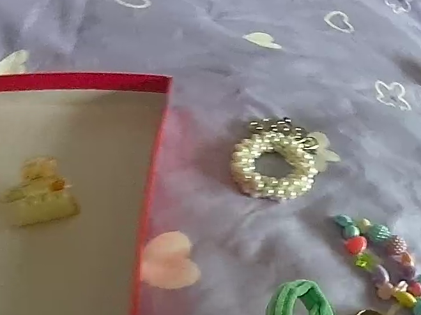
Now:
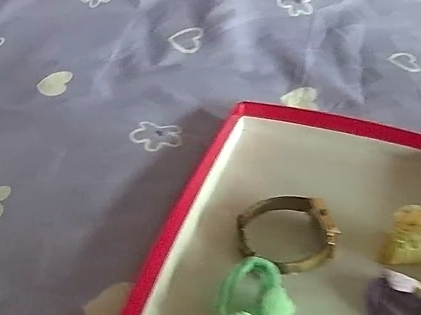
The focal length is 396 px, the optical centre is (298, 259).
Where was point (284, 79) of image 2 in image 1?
[2, 47]
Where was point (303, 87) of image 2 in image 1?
[15, 51]
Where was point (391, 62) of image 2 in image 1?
[118, 3]
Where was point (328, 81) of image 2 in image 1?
[42, 39]
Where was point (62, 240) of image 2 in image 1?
out of view
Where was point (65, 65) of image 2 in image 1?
out of view
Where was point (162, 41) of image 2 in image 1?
out of view
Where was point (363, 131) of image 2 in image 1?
[43, 84]
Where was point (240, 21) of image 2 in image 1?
out of view
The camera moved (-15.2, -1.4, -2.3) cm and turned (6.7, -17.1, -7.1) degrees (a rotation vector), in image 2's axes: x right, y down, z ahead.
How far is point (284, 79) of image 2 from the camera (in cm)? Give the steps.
In image 1: (2, 47)
Lens distortion: too large to triangulate
Depth by eye ≈ 36.6 cm
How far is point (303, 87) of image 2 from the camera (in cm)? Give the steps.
In image 1: (15, 51)
Lens distortion: too large to triangulate
Depth by eye ≈ 36.4 cm
